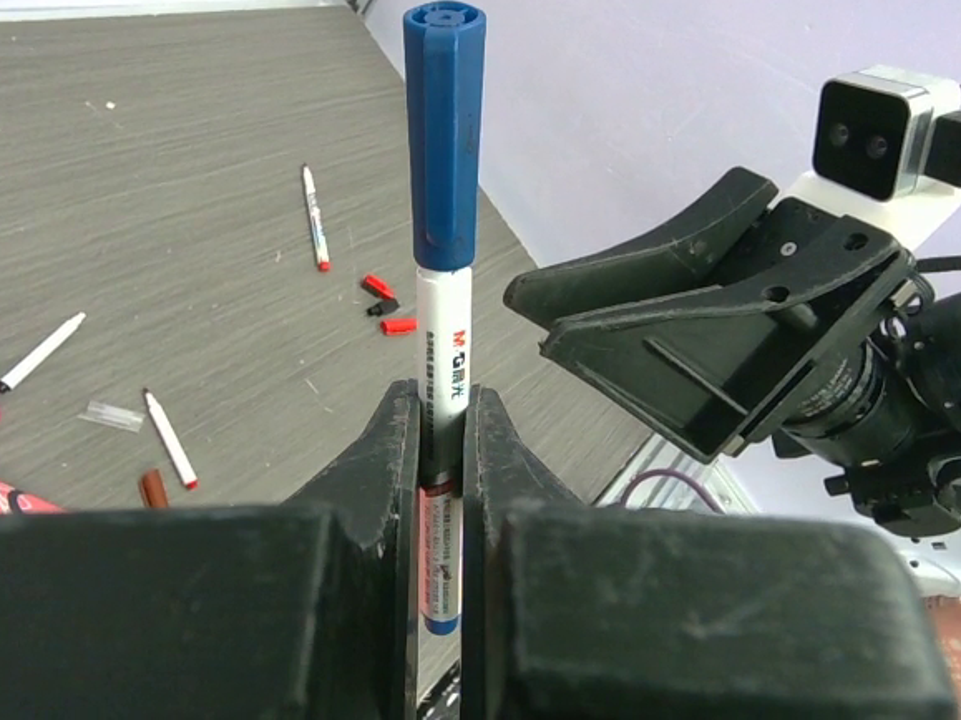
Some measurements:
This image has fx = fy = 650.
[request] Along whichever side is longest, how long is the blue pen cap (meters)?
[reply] 0.042 m
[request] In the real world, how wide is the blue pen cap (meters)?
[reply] 0.011 m
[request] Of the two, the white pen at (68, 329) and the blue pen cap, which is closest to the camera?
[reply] the blue pen cap
